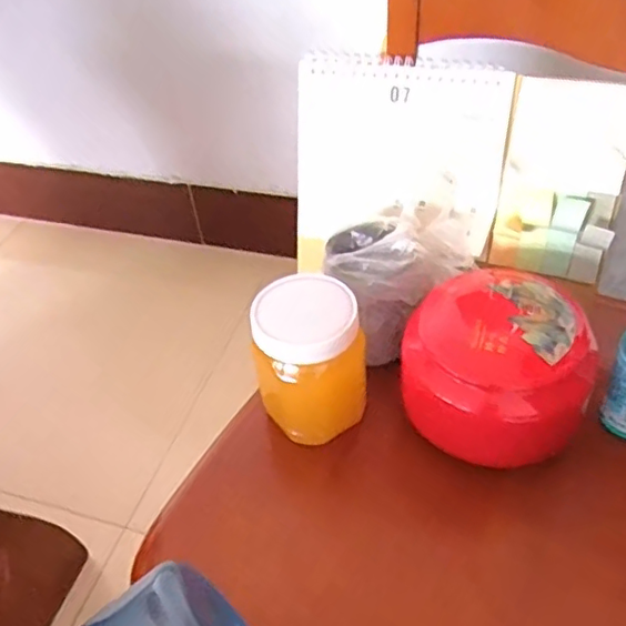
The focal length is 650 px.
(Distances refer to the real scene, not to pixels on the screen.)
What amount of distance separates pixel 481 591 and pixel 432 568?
32mm

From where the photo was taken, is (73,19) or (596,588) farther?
(73,19)

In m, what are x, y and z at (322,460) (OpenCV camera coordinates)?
(0.007, 0.106, 0.472)

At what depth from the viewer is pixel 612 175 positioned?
469 millimetres

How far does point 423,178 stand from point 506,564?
0.951 ft

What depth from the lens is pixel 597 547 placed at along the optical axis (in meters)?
0.415

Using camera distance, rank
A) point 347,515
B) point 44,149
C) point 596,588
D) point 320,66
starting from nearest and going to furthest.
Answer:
point 596,588, point 347,515, point 320,66, point 44,149

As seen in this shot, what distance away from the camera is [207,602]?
0.262 meters

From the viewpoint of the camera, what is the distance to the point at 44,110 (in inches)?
59.30

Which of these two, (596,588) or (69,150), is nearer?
(596,588)

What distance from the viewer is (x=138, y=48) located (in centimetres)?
146.0

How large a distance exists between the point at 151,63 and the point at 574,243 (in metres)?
1.273

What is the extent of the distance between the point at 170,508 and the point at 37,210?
1.287m

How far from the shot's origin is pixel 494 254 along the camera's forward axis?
52.8cm

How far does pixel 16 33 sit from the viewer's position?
1307 millimetres

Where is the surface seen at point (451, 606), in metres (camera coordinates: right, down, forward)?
(0.085, 0.181, 0.403)

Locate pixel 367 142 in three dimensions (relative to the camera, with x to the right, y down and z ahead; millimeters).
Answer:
(44, -137, 526)

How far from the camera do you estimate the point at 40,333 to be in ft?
3.848

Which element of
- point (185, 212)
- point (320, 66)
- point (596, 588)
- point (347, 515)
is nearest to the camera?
point (596, 588)

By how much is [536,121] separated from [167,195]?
3.161 ft

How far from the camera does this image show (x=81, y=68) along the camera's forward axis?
1.444 m

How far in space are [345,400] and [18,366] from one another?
2.782 feet

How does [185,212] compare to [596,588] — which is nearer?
[596,588]
